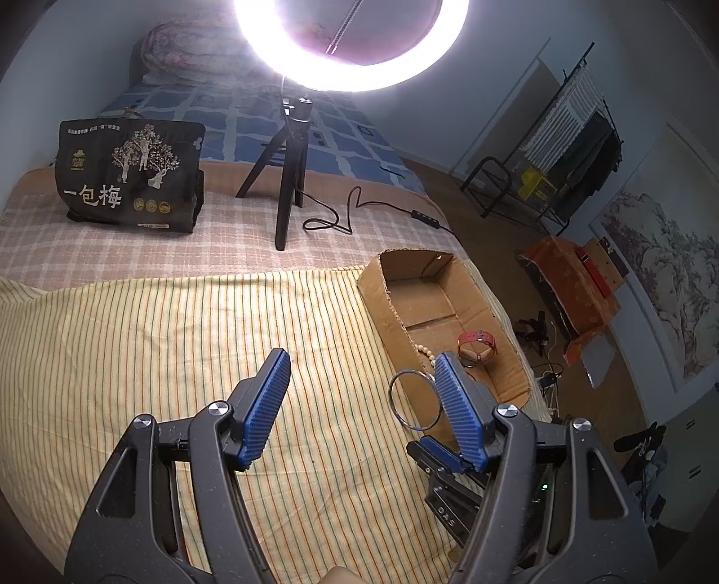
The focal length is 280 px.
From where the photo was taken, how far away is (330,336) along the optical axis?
31.7cm

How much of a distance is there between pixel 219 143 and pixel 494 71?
1.903 meters

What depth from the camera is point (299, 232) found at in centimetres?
40.8

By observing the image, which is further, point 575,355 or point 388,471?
point 575,355

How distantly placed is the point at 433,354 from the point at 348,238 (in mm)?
225

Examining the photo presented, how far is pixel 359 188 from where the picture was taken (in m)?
0.563

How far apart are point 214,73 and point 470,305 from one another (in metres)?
1.056

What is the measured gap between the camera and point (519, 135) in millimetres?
1841

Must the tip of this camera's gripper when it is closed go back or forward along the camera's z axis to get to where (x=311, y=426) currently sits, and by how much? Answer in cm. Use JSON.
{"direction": "forward", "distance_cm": 11.3}

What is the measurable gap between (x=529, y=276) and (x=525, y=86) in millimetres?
1491

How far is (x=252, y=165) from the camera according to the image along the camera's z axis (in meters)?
0.464

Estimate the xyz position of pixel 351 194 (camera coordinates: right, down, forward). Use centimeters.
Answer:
(-1.8, -17.9, 53.8)

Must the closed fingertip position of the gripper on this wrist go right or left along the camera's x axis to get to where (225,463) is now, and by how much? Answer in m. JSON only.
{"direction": "left", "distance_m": 0.035}

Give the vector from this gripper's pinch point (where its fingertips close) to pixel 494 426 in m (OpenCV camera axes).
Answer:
(0.042, 0.010, -0.060)

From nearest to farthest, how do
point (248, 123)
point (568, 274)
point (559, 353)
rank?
1. point (248, 123)
2. point (559, 353)
3. point (568, 274)

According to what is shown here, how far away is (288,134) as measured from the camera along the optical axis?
0.300 metres

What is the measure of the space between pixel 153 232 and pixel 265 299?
0.185 metres

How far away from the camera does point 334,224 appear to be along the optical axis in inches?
17.66

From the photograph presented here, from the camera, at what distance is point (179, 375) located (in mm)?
212

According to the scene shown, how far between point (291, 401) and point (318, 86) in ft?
1.121

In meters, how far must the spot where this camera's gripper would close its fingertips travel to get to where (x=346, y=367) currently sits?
0.180

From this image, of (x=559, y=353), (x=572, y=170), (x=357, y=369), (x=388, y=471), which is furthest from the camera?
(x=572, y=170)

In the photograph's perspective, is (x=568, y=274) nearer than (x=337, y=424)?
No

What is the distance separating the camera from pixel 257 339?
0.905ft

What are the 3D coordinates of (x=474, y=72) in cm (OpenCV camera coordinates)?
(76.6, -141.6, 133.9)

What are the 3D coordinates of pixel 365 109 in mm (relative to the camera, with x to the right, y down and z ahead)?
(31, -1071, 1465)

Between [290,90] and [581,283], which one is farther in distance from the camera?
[581,283]
